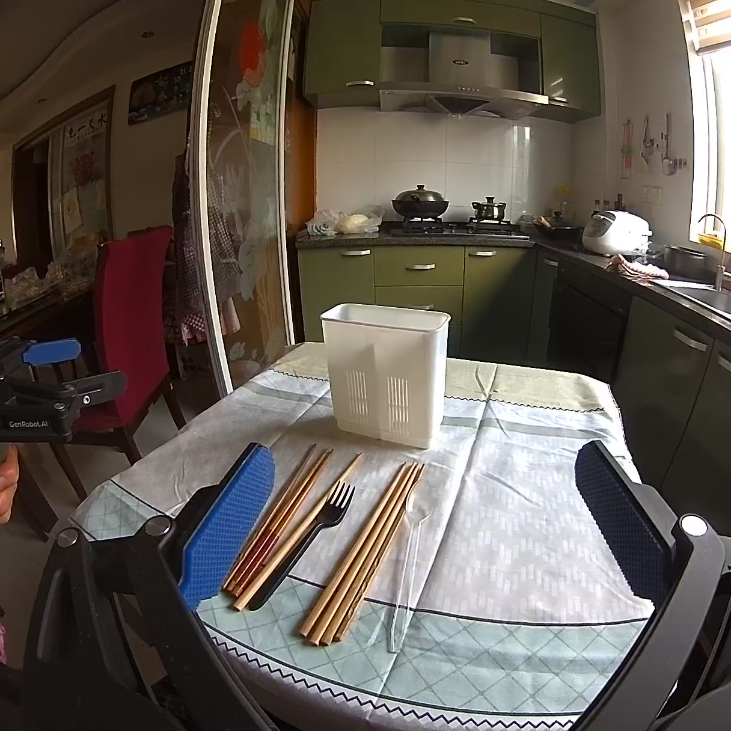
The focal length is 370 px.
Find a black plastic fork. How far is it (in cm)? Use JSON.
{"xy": [331, 515], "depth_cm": 34.1}
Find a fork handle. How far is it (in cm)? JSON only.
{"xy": [304, 542], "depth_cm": 30.7}
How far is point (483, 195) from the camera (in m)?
2.29
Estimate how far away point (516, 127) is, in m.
2.12
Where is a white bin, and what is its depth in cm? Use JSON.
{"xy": [385, 354], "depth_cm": 40.9}
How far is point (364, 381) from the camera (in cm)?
43.3
